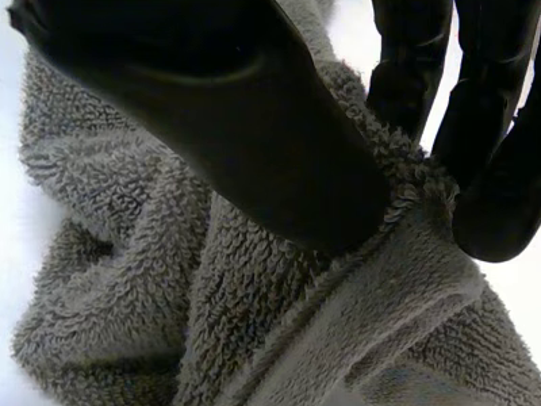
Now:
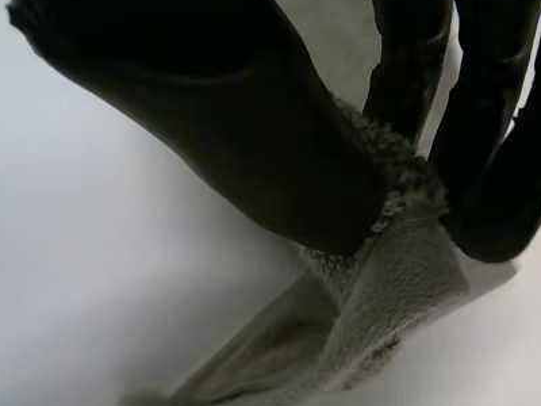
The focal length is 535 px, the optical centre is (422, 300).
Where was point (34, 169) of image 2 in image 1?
out of view
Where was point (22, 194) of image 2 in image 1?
out of view
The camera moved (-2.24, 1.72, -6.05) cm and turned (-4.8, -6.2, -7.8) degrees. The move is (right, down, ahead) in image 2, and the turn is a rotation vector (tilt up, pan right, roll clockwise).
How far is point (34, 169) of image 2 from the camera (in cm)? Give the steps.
Match in image 1: out of view, so can't triangulate
Estimated depth ≈ 18.4 cm
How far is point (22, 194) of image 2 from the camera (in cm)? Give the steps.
Match in image 1: out of view, so can't triangulate
Estimated depth ≈ 17.9 cm
